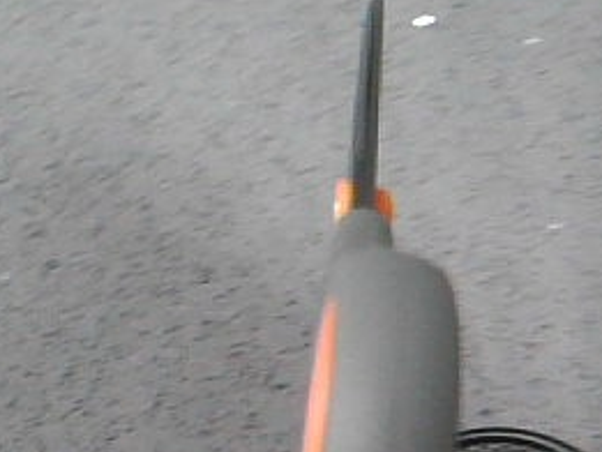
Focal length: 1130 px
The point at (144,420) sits 18.3 inches from the camera.
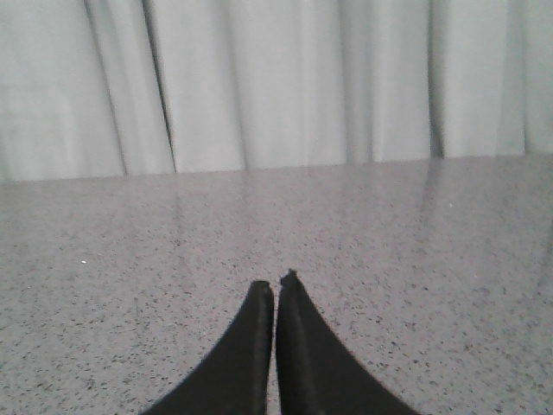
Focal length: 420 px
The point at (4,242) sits 17.0 inches from the camera.
